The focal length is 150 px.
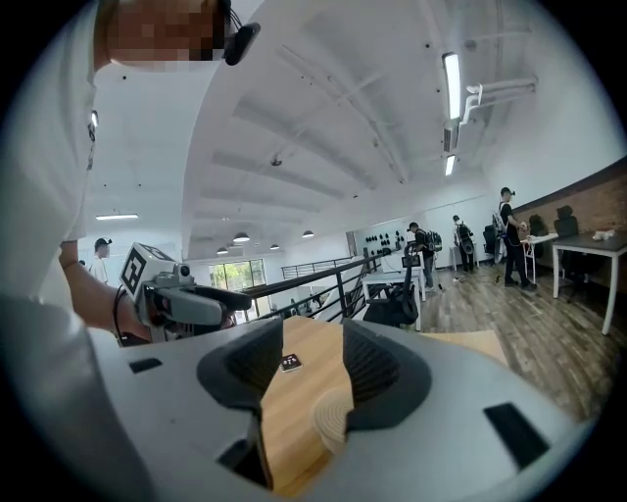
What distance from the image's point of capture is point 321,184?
4988 mm

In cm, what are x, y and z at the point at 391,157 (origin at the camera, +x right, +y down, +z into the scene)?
(201.5, -232.8, 314.5)

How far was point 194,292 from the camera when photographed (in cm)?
19.7

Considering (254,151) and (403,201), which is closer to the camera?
(254,151)

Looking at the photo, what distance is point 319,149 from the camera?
300.8 cm

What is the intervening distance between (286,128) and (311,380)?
3.38m

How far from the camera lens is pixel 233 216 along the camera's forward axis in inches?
209.96

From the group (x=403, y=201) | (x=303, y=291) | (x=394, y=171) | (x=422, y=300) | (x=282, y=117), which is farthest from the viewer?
(x=303, y=291)

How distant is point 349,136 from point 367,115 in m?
0.75

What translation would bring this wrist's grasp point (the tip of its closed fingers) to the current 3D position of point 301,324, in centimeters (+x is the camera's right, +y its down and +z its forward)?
(-6.5, 45.6, 83.6)

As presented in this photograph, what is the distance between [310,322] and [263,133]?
318.9 centimetres

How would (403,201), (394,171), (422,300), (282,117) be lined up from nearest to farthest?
(282,117), (422,300), (394,171), (403,201)

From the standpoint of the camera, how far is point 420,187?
170.82 inches

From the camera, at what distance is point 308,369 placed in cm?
47.2

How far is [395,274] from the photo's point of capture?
1.94m

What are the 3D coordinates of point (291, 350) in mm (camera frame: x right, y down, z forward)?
(-97, 481, 620)

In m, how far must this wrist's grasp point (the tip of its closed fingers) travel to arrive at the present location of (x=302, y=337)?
0.76

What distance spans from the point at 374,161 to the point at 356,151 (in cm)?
80.3

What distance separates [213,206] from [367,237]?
589.0 cm

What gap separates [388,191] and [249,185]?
4955 mm

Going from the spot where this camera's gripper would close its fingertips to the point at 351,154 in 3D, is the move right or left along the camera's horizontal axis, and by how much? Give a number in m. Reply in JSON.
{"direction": "right", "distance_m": 1.009}

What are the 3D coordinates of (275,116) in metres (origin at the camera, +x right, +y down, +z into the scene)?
(-0.623, -2.296, 2.013)

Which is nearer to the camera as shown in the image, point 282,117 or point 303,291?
point 282,117

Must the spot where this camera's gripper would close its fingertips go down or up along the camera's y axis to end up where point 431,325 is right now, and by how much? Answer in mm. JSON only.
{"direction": "down", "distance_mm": 967}

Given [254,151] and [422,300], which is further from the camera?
[254,151]

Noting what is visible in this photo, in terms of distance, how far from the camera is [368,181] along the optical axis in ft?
16.00

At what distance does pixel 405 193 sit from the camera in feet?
15.57
